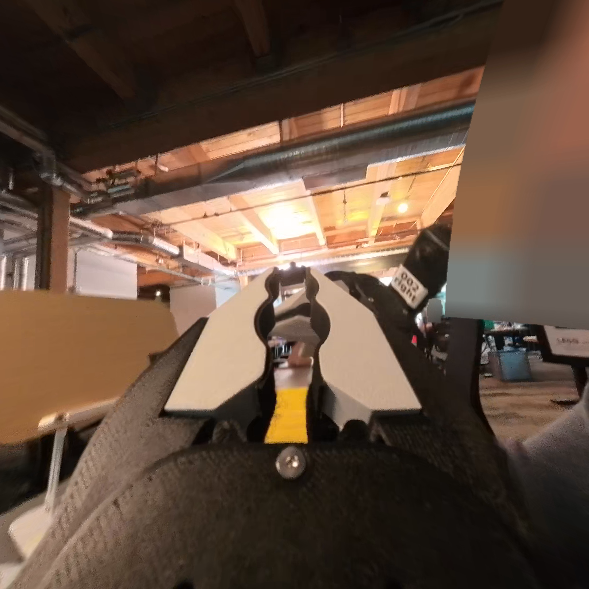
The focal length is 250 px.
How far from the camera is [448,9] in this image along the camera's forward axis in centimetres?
181.1

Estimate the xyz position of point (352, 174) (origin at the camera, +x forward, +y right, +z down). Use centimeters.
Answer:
(266.4, 62.7, -129.5)

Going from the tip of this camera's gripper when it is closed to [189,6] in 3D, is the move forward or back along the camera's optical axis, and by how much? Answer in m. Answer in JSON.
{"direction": "forward", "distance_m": 1.703}

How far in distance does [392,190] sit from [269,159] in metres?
3.005

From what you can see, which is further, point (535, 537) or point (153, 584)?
point (535, 537)

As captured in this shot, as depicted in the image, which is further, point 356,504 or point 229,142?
point 229,142

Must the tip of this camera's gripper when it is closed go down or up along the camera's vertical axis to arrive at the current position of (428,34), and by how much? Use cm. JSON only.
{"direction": "up", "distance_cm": 192.1}

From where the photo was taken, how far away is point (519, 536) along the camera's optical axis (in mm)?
45

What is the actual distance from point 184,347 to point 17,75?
3.731 meters

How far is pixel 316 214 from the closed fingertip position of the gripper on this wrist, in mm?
4829

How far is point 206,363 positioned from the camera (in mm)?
76

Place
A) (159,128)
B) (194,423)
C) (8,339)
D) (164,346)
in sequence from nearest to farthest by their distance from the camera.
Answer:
(194,423)
(8,339)
(164,346)
(159,128)

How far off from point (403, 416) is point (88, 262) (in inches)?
247.09

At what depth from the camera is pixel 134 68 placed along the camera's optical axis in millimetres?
2205

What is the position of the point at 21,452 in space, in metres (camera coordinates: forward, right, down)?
(2.526, -2.786, 1.617)

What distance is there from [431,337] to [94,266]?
6473 millimetres

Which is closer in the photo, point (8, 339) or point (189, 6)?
point (8, 339)

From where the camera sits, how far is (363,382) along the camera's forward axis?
0.071 meters

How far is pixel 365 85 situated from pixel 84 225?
3433 mm

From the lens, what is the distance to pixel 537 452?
0.805ft

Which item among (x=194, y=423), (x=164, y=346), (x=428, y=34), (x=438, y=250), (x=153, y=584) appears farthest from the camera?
(x=428, y=34)

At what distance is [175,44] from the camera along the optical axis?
6.850ft

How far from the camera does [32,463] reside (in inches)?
85.50

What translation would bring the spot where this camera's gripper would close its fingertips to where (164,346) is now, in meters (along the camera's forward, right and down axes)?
(0.445, -0.315, 0.141)

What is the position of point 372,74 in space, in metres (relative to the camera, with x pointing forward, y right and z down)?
(1.950, 0.619, -1.739)

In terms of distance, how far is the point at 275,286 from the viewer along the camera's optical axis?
0.415ft

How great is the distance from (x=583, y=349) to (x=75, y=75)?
3.755 m
